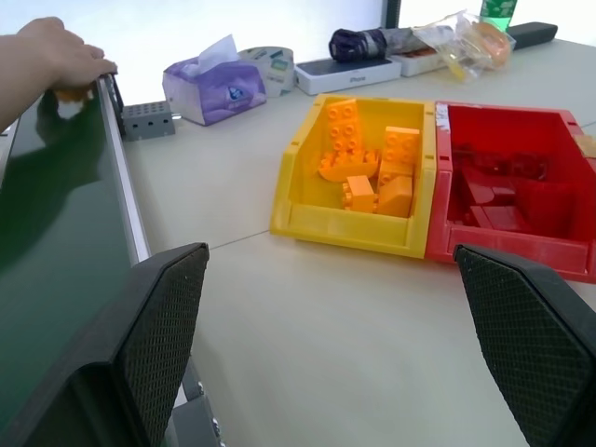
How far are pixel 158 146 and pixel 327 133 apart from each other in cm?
23.1

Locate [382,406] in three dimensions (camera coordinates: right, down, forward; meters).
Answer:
(0.047, 0.101, 0.202)

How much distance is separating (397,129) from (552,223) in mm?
147

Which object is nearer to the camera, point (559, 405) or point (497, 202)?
point (559, 405)

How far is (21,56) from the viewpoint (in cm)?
34.0

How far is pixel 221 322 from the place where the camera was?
0.826 feet

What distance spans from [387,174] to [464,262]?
0.821 feet

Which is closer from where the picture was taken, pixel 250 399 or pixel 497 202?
pixel 250 399

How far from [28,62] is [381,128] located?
1.135 ft

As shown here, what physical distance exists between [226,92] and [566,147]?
407 millimetres

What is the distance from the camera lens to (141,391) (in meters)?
0.062

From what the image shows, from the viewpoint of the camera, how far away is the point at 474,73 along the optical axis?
60.5cm

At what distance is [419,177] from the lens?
0.874 ft

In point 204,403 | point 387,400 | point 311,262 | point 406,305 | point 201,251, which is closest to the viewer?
point 201,251

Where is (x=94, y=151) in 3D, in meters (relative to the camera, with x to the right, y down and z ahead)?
(-0.175, -0.064, 0.315)

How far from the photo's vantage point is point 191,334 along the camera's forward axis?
88mm

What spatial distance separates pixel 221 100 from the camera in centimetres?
51.3

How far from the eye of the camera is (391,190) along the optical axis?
12.91 inches

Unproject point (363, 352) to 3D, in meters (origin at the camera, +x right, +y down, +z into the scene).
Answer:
(0.042, 0.080, 0.230)

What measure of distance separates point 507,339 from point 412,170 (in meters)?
0.274

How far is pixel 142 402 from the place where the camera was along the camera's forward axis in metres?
0.063

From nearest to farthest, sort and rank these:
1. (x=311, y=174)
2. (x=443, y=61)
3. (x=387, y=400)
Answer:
(x=387, y=400) < (x=311, y=174) < (x=443, y=61)

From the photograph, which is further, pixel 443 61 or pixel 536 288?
pixel 443 61
